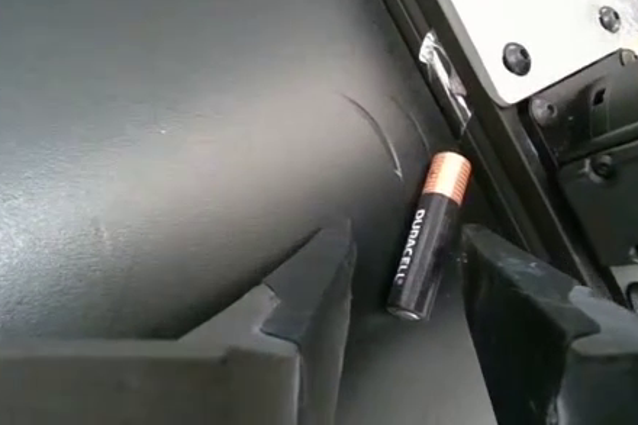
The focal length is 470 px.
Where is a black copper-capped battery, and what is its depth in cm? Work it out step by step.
Position in the image: (422, 235)
Opposite edges: (405, 317), (458, 155)
Size in the image = sqrt((458 - 405)^2 + (317 - 155)^2) = 170 px
Real size: about 4.0 cm
Distance = focal length * real size / size in the image = 470 * 4.0 / 170 = 11.1 cm
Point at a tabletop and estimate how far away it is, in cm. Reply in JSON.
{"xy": [103, 121], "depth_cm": 9.0}
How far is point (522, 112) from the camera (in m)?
0.108
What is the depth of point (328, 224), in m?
0.105
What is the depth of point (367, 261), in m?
0.109
